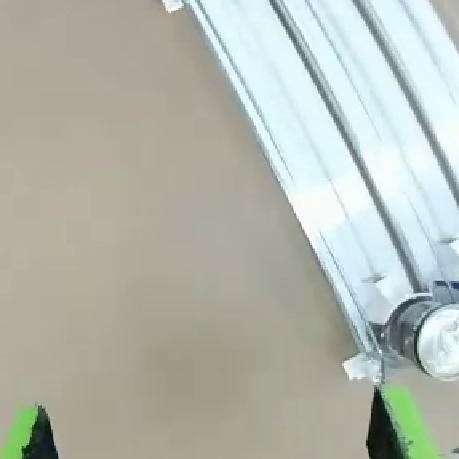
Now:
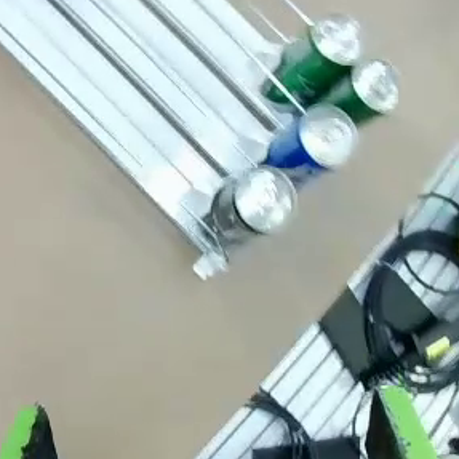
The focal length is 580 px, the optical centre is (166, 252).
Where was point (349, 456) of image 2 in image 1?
out of view
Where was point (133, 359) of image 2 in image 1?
[246, 433]
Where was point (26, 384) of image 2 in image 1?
[127, 422]
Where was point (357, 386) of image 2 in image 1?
out of view
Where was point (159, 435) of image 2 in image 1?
out of view
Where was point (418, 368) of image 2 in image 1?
out of view
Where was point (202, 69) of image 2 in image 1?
[423, 146]
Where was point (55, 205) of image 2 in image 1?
[220, 248]
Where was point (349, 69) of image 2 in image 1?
out of view
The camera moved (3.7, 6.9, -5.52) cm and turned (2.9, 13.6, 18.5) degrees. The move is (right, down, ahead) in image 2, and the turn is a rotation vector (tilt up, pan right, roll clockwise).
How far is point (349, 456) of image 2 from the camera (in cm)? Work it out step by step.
Same point in image 1: out of view, so can't triangulate
Depth by eye ≈ 71.3 cm
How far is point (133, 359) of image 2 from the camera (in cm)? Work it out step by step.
Same point in image 1: (246, 433)
Lens distortion: too large to triangulate
Depth by eye ≈ 54.0 cm
